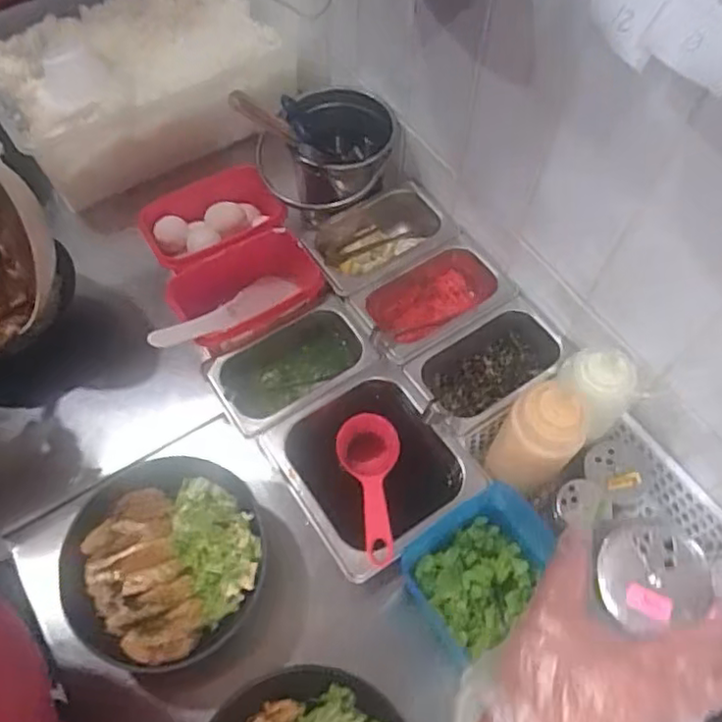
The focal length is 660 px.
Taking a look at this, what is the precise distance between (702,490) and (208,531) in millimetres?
474

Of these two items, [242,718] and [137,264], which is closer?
[242,718]

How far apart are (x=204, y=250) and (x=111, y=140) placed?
0.218 m

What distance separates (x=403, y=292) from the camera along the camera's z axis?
2.582 ft

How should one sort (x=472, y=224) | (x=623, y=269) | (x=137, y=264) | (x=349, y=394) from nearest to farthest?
(x=623, y=269)
(x=349, y=394)
(x=472, y=224)
(x=137, y=264)

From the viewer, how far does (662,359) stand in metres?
0.613

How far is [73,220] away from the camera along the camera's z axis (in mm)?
874

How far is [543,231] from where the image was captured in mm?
661

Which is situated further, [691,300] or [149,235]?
[149,235]

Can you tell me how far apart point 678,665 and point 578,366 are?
0.283m

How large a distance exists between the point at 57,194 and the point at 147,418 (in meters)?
0.330

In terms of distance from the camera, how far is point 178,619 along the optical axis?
1.910ft

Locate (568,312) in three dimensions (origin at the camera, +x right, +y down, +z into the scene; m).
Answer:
(0.215, -0.051, 0.686)

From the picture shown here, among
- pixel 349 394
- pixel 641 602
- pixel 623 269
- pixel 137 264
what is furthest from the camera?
pixel 137 264

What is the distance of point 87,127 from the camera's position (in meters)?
0.819

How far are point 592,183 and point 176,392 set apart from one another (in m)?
0.481

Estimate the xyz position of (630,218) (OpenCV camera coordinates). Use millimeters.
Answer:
(226, -120, 557)

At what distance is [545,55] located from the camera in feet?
1.694

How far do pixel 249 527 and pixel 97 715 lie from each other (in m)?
0.204

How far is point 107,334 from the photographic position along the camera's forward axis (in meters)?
0.949

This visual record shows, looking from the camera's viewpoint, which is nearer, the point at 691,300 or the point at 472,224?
the point at 691,300

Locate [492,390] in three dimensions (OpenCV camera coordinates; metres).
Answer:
(0.148, 0.033, 0.746)

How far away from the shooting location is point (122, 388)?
749 mm
